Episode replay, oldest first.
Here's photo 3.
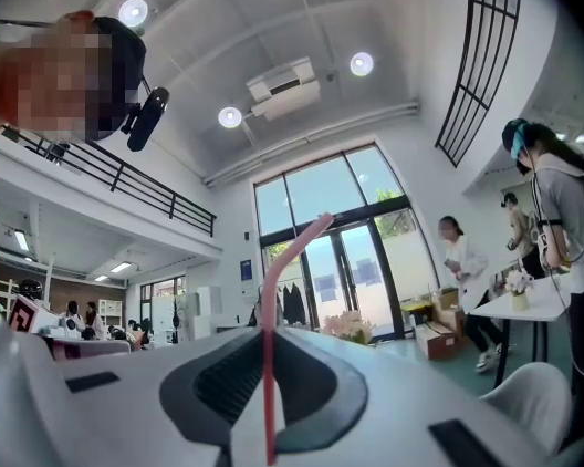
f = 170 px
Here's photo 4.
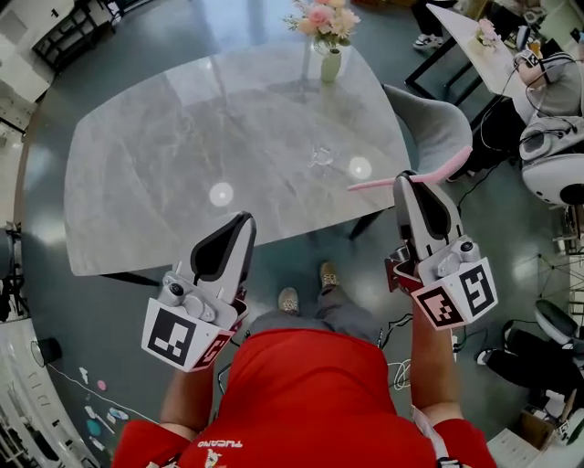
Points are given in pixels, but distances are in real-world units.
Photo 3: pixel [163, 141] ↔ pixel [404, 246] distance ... 5.79 meters
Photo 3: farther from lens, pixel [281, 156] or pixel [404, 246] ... pixel [281, 156]
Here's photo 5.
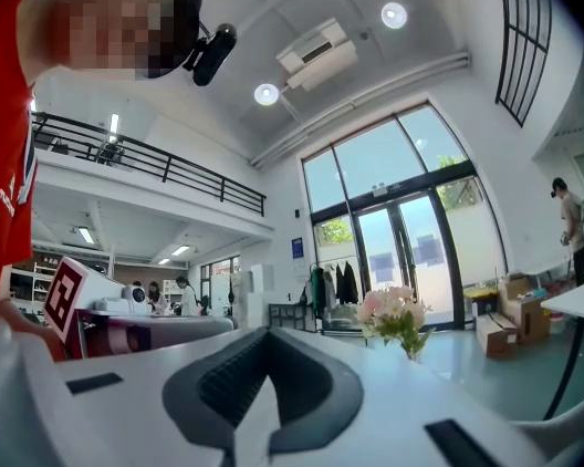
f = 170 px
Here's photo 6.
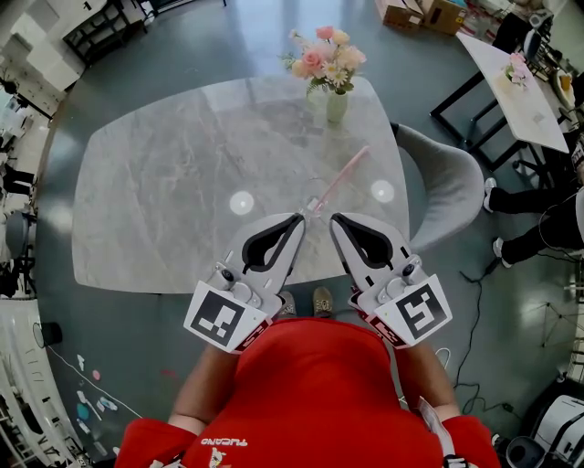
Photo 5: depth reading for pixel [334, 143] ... 3.77 meters
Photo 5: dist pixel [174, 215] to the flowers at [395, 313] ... 3.16 meters
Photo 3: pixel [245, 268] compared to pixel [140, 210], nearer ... pixel [140, 210]
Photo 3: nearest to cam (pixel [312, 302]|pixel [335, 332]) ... pixel [335, 332]
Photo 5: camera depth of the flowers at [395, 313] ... 0.29 meters
